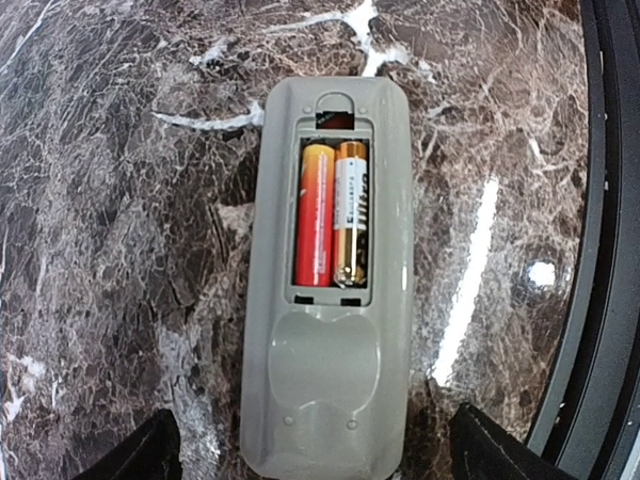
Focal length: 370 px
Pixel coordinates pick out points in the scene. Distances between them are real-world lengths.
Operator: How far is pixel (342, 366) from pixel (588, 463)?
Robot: about 0.113 m
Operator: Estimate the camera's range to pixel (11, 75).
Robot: about 0.157 m
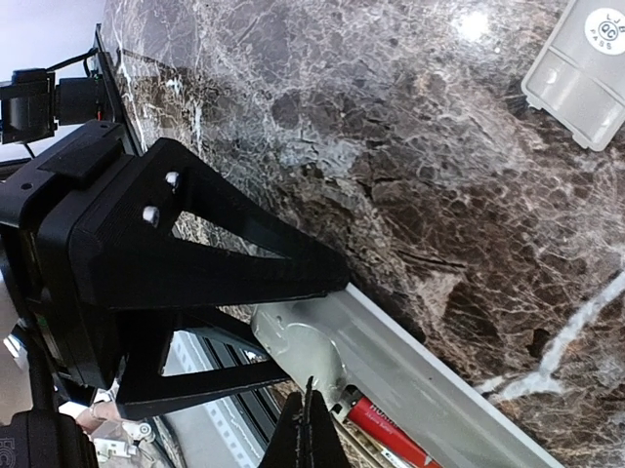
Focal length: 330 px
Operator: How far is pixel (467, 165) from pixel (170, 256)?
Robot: about 0.076 m
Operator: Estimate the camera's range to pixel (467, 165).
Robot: about 0.077 m
